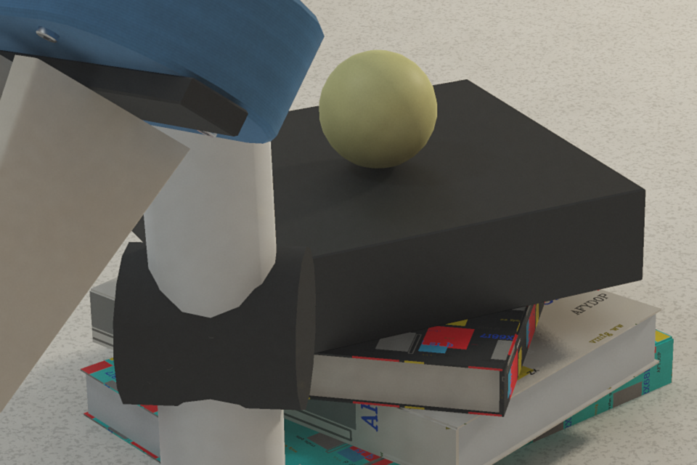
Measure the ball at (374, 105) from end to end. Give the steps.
Real span ≈ 5.6 cm
Opposite edges: (336, 67), (419, 150)
Span in the image = sqrt((419 - 336)^2 + (150 - 67)^2) = 117 px
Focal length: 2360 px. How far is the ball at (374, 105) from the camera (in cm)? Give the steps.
Distance from the camera = focal length * real span / span in the image = 2360 * 5.6 / 117 = 113.0 cm
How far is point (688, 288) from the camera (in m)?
1.31
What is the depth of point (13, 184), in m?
0.50
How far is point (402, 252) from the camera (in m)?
1.06
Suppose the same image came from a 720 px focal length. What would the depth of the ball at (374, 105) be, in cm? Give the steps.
Distance from the camera = focal length * real span / span in the image = 720 * 5.6 / 117 = 34.5 cm
